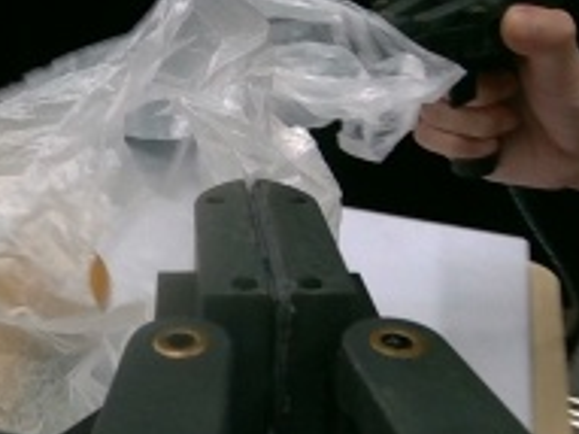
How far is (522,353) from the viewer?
472 millimetres

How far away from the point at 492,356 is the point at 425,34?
24.8 centimetres

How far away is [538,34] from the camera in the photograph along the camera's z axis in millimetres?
311

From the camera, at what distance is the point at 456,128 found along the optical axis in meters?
0.36

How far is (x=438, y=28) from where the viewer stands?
30.6cm

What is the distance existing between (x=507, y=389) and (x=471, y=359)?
0.101 feet

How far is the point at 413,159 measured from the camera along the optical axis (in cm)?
140.8

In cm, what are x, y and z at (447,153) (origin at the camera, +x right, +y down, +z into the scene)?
(8.2, -3.4, 36.8)

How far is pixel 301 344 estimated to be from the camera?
0.08 metres

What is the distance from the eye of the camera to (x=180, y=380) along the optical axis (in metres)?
0.07

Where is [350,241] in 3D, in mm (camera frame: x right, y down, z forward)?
(50, 21, 590)

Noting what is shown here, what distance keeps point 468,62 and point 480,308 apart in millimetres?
244

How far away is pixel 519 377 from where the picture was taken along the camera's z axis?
17.77 inches

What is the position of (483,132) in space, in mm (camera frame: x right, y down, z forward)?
(98, -44, 356)

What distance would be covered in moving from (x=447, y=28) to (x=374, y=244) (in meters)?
0.30

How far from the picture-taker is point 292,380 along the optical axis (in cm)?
8.1
